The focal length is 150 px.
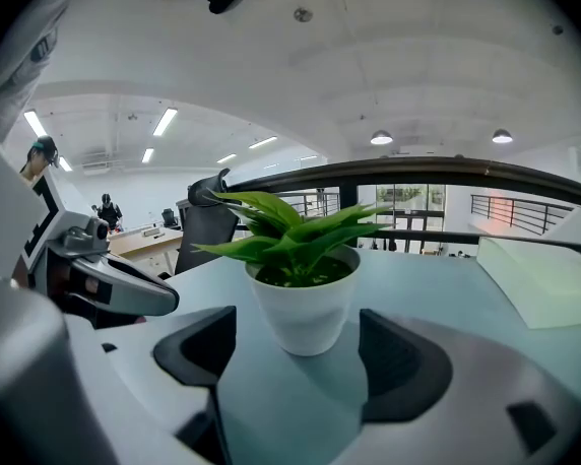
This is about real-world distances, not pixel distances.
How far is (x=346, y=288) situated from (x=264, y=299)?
6.6cm

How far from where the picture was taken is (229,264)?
39.6cm

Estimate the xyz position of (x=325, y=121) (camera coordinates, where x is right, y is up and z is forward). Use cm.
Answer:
(97.0, 319.4, 377.1)

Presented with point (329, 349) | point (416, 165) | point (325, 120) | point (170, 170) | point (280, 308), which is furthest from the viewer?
point (170, 170)

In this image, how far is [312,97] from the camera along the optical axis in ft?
9.974

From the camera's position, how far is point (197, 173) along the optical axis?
606.9 centimetres

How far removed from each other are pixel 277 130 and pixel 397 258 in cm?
298.9

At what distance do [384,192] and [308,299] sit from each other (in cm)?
738.4

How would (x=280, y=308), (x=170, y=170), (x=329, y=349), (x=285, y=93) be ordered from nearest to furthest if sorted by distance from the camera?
(x=280, y=308), (x=329, y=349), (x=285, y=93), (x=170, y=170)

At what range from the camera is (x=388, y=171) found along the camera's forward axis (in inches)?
14.83

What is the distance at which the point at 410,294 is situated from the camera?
19.9 cm

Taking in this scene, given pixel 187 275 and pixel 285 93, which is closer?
pixel 187 275

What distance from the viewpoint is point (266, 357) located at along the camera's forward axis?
0.137 metres

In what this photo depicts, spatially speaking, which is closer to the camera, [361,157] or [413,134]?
[413,134]

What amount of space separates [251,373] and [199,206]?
2.668ft

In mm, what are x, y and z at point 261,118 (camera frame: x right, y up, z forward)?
(-470, 1800, 2084)

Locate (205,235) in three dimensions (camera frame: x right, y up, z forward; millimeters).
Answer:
(-390, -10, 656)

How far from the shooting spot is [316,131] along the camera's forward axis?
3.460m

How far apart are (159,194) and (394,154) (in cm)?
929.3

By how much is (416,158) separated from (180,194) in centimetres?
743.4

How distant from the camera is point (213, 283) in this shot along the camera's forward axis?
0.301m

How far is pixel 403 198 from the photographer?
5547 mm

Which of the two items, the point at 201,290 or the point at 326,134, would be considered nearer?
the point at 201,290
